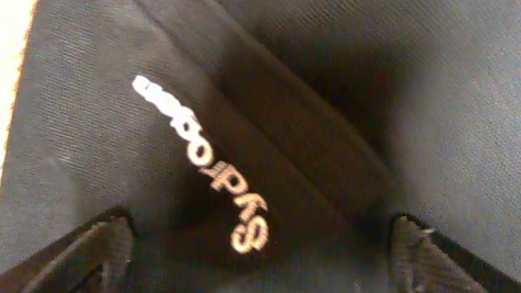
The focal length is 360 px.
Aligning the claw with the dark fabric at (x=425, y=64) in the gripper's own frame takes 4.4 centimeters right and 4.0 centimeters up.
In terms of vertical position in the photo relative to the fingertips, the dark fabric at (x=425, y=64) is further up.
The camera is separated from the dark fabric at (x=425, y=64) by 9.4 centimeters.
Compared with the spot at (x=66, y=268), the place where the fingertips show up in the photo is higher.
